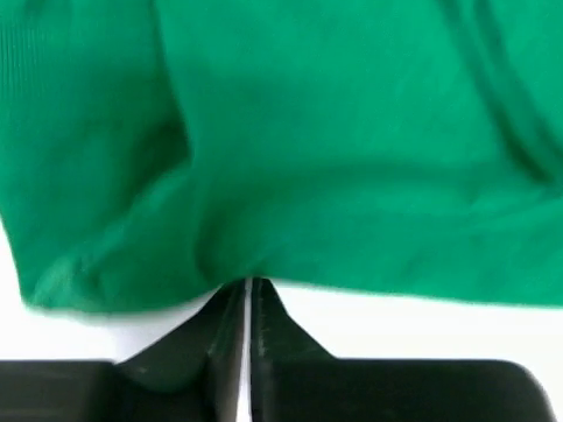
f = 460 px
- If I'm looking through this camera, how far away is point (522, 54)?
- 0.129 metres
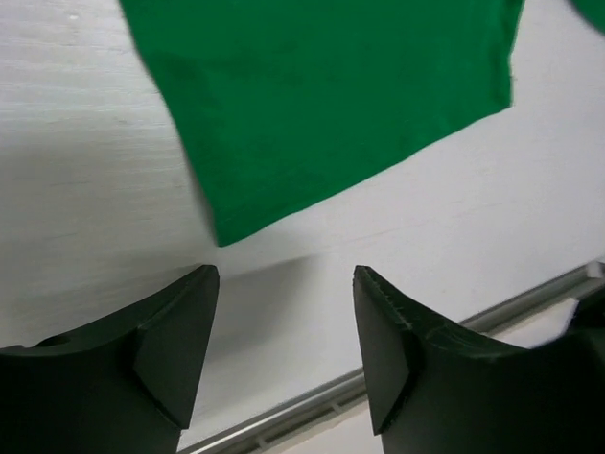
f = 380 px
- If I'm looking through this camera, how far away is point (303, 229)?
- 0.167 metres
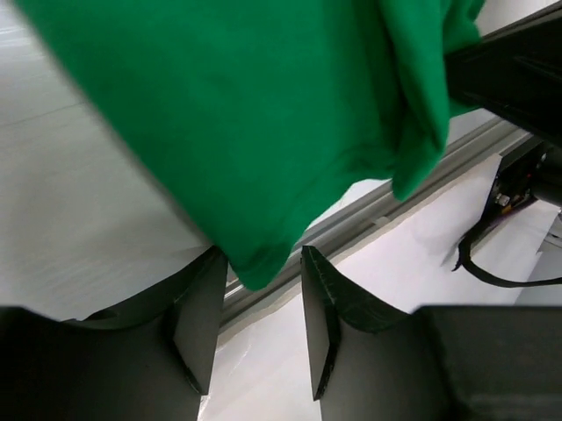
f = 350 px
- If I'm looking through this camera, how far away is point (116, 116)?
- 0.100 metres
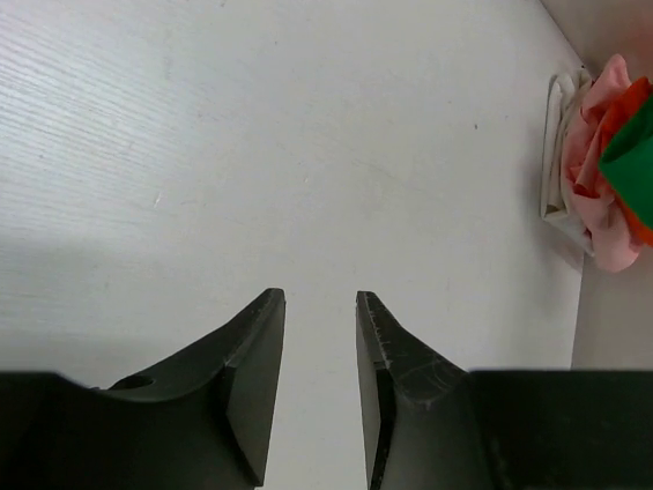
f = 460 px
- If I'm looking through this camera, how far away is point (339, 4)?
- 0.352 metres
